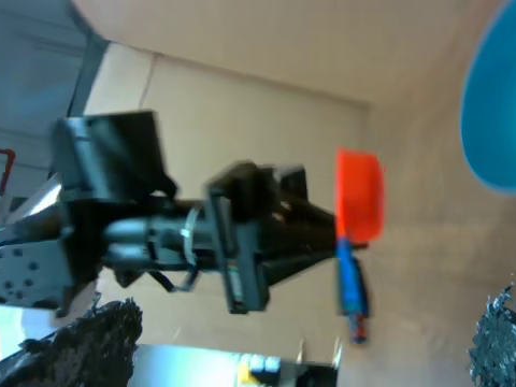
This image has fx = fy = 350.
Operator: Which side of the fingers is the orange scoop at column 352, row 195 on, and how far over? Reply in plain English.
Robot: Lining my fingers up with the orange scoop at column 352, row 195 takes a sideways move of 2.1 centimetres to the right.
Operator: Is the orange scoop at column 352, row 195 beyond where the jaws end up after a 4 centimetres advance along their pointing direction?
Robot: Yes
